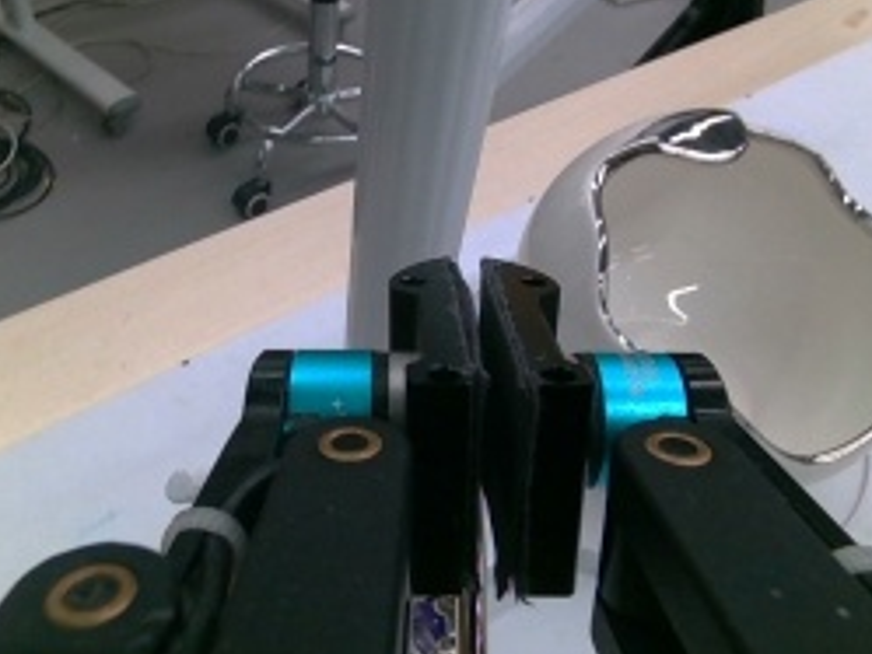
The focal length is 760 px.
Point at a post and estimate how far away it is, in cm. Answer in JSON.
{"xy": [432, 64], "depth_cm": 10.8}
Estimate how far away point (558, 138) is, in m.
0.481
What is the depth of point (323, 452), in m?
0.070
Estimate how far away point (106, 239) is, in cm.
132.8
